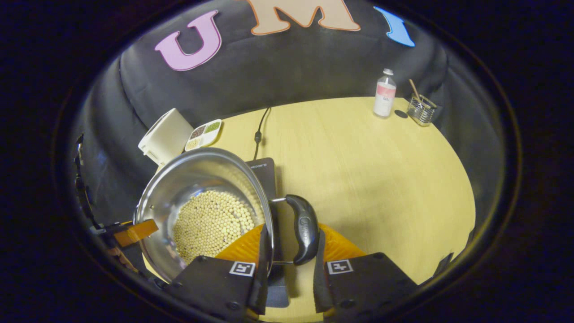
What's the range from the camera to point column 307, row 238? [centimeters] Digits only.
10.6

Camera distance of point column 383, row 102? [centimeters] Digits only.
34.4

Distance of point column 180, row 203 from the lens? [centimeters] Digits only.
22.5

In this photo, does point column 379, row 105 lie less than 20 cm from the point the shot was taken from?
No.

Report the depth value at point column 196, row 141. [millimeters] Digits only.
449

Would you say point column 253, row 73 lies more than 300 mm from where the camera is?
Yes.

